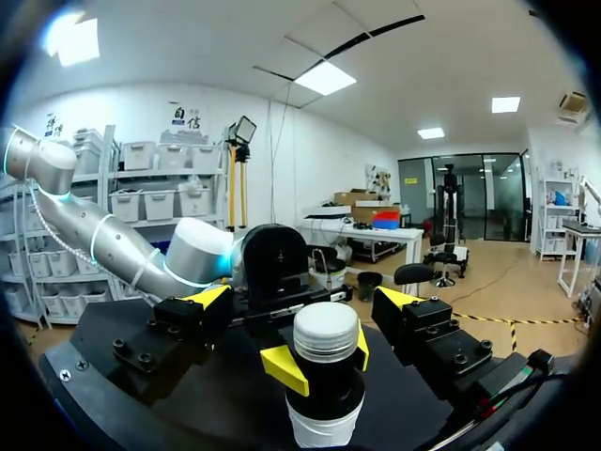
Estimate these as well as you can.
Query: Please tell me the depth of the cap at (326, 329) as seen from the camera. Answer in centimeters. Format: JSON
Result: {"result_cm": 9.2}
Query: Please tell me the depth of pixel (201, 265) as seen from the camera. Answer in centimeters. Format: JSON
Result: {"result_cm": 27.1}
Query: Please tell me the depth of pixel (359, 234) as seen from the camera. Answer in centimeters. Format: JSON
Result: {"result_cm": 172.7}
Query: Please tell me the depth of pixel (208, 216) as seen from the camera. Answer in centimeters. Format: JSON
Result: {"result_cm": 148.2}
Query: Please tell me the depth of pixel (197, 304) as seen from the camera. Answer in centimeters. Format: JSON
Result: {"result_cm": 7.5}
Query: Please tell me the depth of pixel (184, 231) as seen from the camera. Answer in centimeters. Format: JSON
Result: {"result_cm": 26.6}
